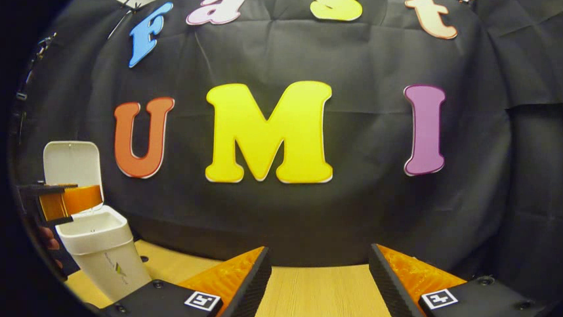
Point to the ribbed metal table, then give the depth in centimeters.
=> This photo doesn't show any ribbed metal table.
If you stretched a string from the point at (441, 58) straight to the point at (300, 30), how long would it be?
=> 48.9 centimetres.
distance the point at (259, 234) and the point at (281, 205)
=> 12.8 centimetres.
